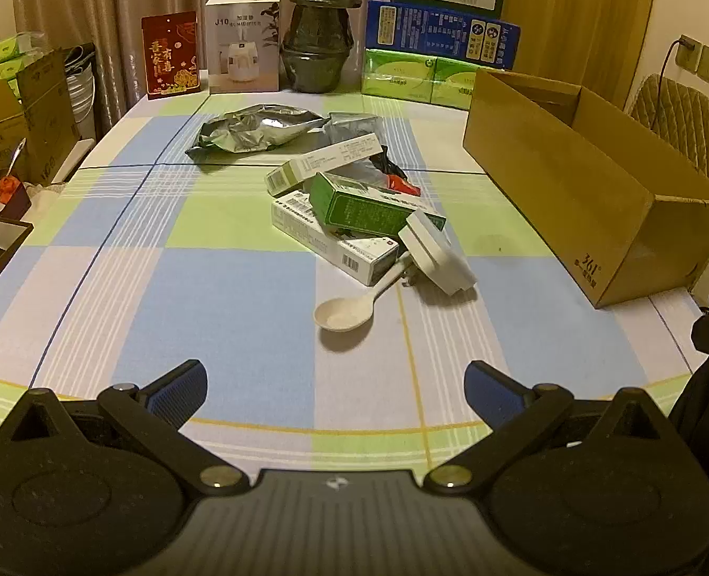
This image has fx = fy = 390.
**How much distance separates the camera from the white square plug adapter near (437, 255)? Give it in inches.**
Roughly 11.3 inches from the viewpoint.

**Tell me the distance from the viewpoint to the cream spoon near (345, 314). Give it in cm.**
Approximately 29.3 centimetres.

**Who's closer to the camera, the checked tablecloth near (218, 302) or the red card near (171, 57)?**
It's the checked tablecloth.

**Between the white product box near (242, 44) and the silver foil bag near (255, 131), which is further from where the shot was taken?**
That would be the white product box.

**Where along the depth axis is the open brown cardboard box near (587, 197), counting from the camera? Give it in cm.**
It's 32.1 centimetres away.

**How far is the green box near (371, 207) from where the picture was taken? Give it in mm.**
Estimated at 319 millimetres.

